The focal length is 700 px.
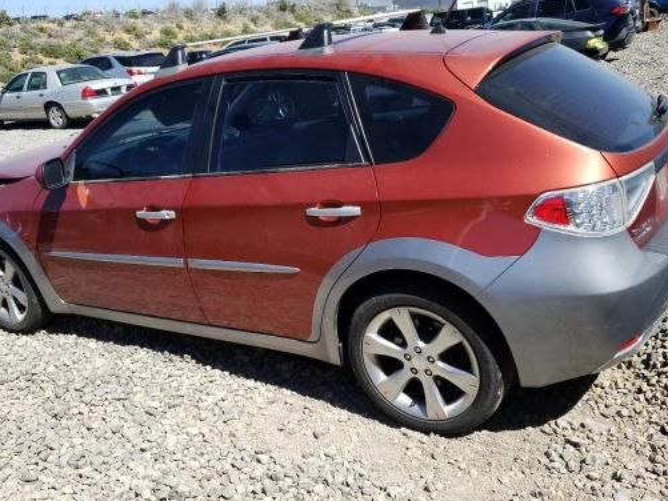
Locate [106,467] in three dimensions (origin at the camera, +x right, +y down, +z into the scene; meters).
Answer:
(-1.06, 1.00, 3.21)

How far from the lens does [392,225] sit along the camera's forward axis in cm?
287

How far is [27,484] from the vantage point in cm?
313

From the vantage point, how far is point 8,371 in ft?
13.8

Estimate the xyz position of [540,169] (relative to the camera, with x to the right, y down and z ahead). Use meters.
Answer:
(0.77, -0.30, 2.63)

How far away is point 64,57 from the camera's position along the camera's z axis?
4758 centimetres

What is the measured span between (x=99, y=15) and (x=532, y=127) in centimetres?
7338

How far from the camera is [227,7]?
69.9 meters

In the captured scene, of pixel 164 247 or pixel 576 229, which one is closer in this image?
pixel 576 229

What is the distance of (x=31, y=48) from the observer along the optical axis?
161 ft

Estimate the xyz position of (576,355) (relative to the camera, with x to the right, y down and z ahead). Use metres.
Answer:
(0.94, 0.41, 2.74)

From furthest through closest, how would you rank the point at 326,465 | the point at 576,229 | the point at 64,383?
the point at 64,383 → the point at 326,465 → the point at 576,229

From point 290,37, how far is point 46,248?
1.97m

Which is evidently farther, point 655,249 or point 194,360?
point 194,360

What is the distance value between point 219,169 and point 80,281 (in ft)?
4.38

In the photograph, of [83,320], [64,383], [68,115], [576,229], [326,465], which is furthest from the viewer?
[68,115]

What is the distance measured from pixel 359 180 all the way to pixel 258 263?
0.68 m

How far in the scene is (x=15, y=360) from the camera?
4.32 m

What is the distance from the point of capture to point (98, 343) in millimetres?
4446

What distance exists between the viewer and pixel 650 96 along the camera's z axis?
3524 millimetres

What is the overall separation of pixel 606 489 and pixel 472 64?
5.82 feet

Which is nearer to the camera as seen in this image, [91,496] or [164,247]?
[91,496]

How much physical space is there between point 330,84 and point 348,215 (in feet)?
2.05
